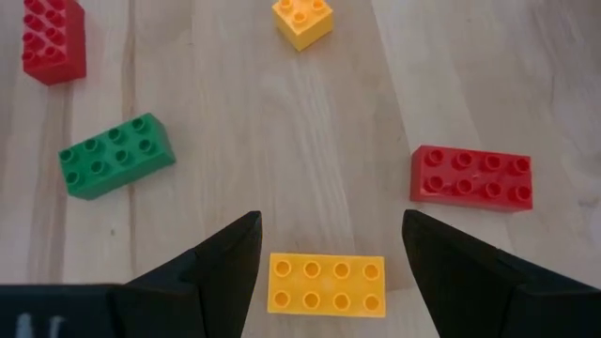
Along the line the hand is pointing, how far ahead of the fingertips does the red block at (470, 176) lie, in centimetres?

6.8 cm

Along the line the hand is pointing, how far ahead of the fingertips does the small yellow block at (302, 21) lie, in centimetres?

13.2 cm

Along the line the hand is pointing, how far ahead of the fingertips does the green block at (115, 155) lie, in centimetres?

8.2 cm

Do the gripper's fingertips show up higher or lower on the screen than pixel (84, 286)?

higher

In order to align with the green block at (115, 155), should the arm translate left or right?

left

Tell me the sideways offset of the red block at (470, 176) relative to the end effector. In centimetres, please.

right 8.8 cm

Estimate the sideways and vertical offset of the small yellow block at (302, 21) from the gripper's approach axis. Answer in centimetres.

left 0.9 cm, then up 7.9 cm

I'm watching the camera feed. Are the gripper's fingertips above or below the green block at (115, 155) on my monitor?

below

